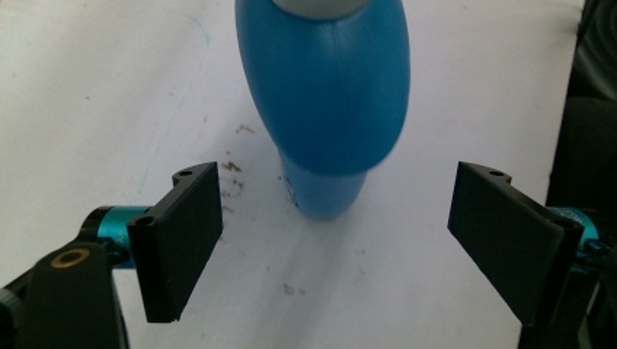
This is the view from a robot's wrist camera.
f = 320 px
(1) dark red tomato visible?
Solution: no
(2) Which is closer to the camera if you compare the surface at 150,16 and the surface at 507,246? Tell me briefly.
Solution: The surface at 507,246, by the look of it.
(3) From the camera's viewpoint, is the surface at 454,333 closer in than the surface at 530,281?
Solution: no
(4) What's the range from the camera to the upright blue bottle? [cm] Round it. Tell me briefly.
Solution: The depth is 9 centimeters.
